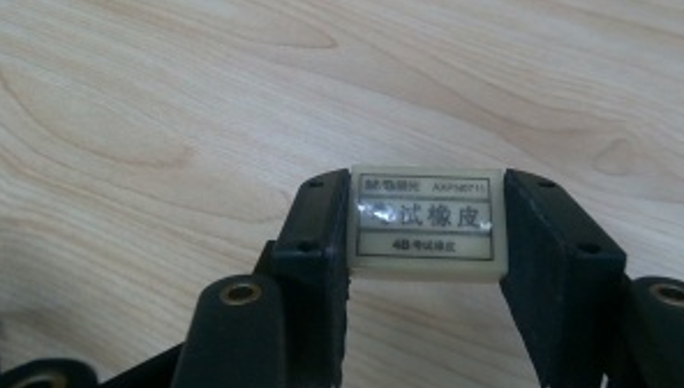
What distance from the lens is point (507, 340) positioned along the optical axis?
14.0 centimetres

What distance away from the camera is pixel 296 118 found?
0.580 feet

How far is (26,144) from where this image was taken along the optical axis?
18.6 cm

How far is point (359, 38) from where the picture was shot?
187 millimetres

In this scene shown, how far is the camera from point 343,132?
6.79 inches

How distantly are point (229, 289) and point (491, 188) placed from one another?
0.181 ft

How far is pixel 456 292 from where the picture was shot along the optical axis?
148 millimetres

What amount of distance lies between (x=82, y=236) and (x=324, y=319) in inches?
4.90

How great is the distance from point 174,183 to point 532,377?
12.7 cm

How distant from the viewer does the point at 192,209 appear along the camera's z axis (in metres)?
0.169

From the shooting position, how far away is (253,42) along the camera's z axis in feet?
0.629

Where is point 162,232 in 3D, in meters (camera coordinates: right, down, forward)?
(-0.058, 0.012, 0.167)

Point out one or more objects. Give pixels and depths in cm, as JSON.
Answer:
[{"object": "small white eraser", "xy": [426, 222], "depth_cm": 9.7}]

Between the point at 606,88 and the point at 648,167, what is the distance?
3.1 centimetres

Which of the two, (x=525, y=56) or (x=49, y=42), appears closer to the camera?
(x=525, y=56)

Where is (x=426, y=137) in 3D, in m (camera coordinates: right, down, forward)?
(0.029, -0.019, 0.168)

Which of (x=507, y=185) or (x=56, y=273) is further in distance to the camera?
(x=56, y=273)

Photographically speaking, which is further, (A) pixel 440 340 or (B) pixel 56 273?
(B) pixel 56 273
